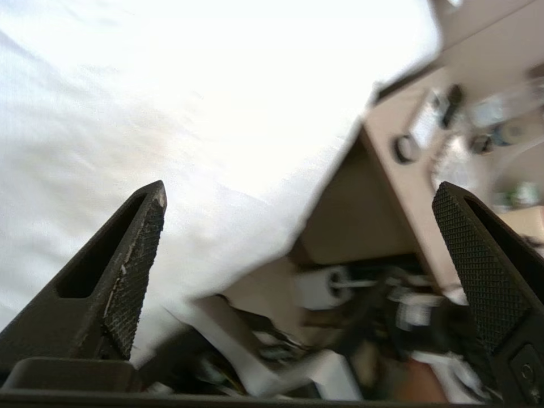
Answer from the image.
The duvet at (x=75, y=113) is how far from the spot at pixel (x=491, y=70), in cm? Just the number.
83.3
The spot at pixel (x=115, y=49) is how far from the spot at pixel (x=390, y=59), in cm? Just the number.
48.3
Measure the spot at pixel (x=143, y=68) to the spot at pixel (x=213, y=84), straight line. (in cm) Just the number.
7.5
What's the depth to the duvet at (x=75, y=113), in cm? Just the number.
27.2
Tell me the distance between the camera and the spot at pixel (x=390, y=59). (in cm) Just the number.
63.2
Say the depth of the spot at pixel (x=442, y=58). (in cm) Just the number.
83.3
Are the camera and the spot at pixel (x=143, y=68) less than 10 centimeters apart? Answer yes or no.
no
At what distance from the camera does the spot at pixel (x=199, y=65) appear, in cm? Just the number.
35.8
